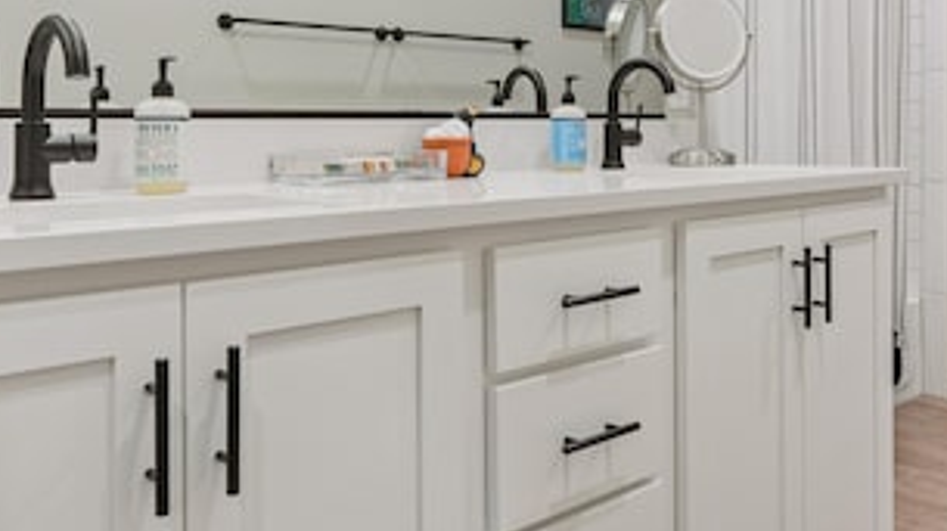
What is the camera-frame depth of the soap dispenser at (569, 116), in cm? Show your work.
Edges: (569, 74), (569, 168)
Real span across the view ≈ 18.8 cm
Span in the image = 168 - 74 = 94 px
Focal length ≈ 1020 px
Depth = focal length * real span / span in the image = 1020 * 18.8 / 94 = 204.0 cm
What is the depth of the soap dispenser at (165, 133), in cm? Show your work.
Edges: (164, 55), (162, 194)
Real span across the view ≈ 19.1 cm
Span in the image = sqrt((164 - 162)^2 + (194 - 55)^2) = 139 px
Depth = focal length * real span / span in the image = 1020 * 19.1 / 139 = 140.2 cm
